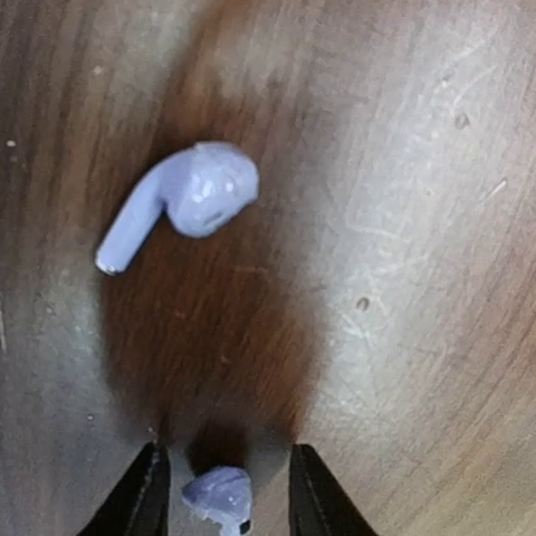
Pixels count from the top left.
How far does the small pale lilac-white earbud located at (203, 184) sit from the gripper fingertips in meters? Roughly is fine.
0.07 meters.
